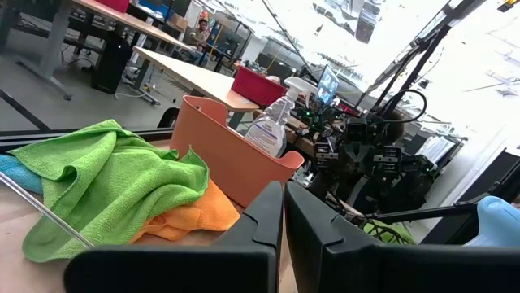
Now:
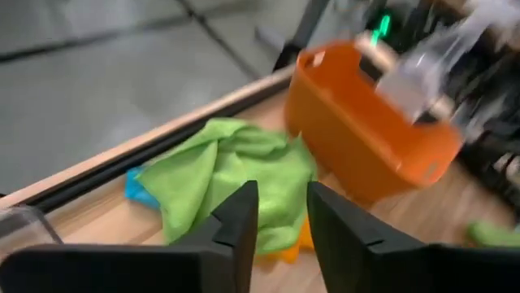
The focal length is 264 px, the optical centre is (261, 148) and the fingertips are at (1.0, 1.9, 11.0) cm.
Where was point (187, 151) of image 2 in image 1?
[81, 138]
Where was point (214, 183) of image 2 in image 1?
[114, 159]
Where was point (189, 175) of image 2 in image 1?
[83, 154]
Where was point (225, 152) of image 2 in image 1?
[121, 149]
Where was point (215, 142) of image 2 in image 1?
[114, 133]
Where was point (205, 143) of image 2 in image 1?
[104, 132]
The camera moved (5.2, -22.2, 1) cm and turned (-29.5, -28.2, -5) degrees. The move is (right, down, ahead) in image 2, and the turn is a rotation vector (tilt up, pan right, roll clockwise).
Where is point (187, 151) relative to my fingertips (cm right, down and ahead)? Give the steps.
In image 1: (81, 138)
Lens distortion: small
With the camera's turn undone = (81, 138) rotated by (29.5, 28.2, 5) degrees = (228, -11)
Shift in y = -11 - 151 = -162 px
Pixels from centre = -11 - 148 = -159 px
Depth = (focal length * move down - pixels from centre * move ahead) / shift = (264 * (-22.2) - (-159) * 1) / (-162) = (-5860.8 - (-159)) / (-162) = -5701.8 / (-162) = 35.2 cm
Right of the camera = (x - centre x) * depth / focal length = (187 - 261) * 35.2 / 264 = -9.9 cm
Down from the camera = (y - centre y) * depth / focal length = (151 - 148) * 35.2 / 264 = 0.4 cm
From the fingertips = (right, down, depth) - fingertips = (-9.9, 0.4, 35.2) - (1.0, 1.9, 11.0) = (-10.9, -1.5, 24.2) cm
Between the fingers? no
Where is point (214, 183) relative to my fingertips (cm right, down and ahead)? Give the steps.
In image 1: (114, 159)
Lens distortion: small
With the camera's turn undone = (114, 159) rotated by (29.5, 28.2, 5) degrees = (257, 11)
Shift in y = 11 - 183 = -172 px
Pixels from centre = 11 - 148 = -137 px
Depth = (focal length * move down - pixels from centre * move ahead) / shift = (264 * (-22.2) - (-137) * 1) / (-172) = (-5860.8 - (-137)) / (-172) = -5723.8 / (-172) = 33.3 cm
Right of the camera = (x - centre x) * depth / focal length = (214 - 261) * 33.3 / 264 = -5.9 cm
Down from the camera = (y - centre y) * depth / focal length = (183 - 148) * 33.3 / 264 = 4.4 cm
From the fingertips = (right, down, depth) - fingertips = (-5.9, 4.4, 33.3) - (1.0, 1.9, 11.0) = (-6.9, 2.5, 22.3) cm
Between the fingers? no
